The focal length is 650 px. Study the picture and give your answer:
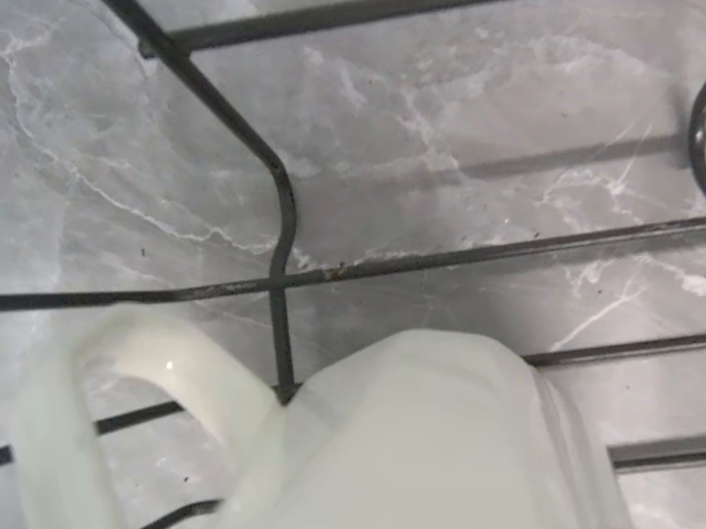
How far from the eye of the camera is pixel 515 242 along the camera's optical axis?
0.171 m

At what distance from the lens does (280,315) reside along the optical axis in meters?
0.182

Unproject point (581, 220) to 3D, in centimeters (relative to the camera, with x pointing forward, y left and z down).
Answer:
(16.8, -6.2, -1.1)

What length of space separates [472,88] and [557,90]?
0.023m

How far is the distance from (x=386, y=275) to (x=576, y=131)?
6.3cm

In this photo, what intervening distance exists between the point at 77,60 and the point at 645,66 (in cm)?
15.9

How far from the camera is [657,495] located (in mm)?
160

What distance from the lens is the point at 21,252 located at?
19.9cm

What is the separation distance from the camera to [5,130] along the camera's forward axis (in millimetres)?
202

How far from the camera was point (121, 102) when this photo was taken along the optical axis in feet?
0.641

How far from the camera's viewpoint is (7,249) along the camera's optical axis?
200mm

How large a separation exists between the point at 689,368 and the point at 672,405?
1.0cm

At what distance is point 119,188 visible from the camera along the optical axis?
0.194 meters

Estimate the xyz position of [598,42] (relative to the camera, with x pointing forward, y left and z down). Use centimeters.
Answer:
(17.0, -6.6, -5.5)

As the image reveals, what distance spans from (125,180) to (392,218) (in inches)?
3.04

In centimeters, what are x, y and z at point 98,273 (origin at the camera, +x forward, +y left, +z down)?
(19.4, 7.1, 0.3)

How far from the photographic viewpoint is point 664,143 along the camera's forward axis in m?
0.165
